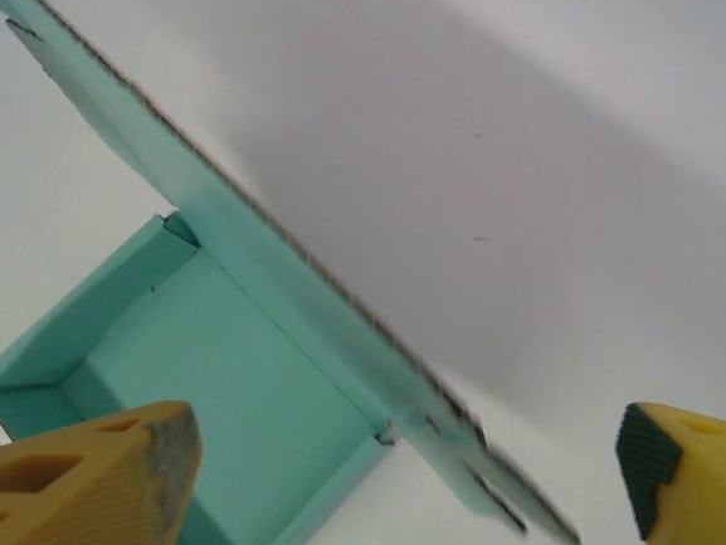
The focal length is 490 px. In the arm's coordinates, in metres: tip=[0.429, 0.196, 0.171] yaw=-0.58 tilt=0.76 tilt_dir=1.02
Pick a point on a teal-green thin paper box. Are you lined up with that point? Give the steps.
Teal-green thin paper box: at (214, 314)
Going straight down, the gripper lands at: (418, 410)
Gap right in the picture: about -0.106 m
Gap up in the picture: about 0.048 m
Picture right, in the arm's axes = (cos(yaw), sin(yaw)) = (cos(-0.58), sin(-0.58)) = (0.836, -0.548)
Picture up, in the arm's axes = (-sin(yaw), cos(yaw)) = (0.548, 0.836)
Move = gap right * picture right + gap up * picture up = -0.106 * (0.836, -0.548) + 0.048 * (0.548, 0.836) = (-0.062, 0.098) m
New position = tip + move = (0.429, 0.196) + (-0.062, 0.098) = (0.367, 0.294) m
Length of the move = sqrt((-0.062)^2 + 0.098^2) = 0.116 m
Lined up (within 0.02 m)? 0.116 >= 0.02, so no
